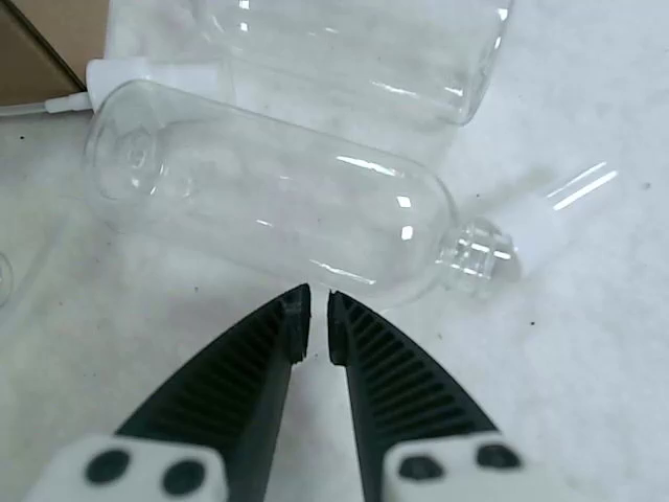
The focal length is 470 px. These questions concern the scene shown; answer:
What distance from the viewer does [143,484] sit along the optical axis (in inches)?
2.65

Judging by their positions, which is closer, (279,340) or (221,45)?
(279,340)

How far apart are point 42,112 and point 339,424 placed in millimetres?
148

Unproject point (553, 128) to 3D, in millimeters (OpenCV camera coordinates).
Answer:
(75, -44, 169)

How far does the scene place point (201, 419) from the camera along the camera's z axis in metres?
0.085

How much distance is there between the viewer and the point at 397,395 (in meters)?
0.095

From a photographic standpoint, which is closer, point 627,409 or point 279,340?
point 279,340

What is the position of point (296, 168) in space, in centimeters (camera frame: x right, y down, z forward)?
(-1.7, -2.8, 16.2)

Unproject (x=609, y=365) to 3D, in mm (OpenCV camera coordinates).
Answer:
(83, 36, 148)

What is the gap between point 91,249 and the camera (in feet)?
0.509

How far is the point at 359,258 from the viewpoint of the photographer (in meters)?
0.155

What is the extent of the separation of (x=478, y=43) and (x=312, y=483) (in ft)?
0.533

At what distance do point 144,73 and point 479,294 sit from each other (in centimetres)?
12.7

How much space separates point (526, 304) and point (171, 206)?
4.77 inches

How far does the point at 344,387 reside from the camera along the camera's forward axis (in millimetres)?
145

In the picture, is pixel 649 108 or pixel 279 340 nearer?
pixel 279 340

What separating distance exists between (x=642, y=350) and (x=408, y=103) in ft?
0.370

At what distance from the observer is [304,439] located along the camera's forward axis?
0.141 m

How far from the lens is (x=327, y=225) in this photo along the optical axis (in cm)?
15.7

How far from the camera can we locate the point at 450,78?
0.173m

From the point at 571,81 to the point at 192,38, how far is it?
0.141 meters
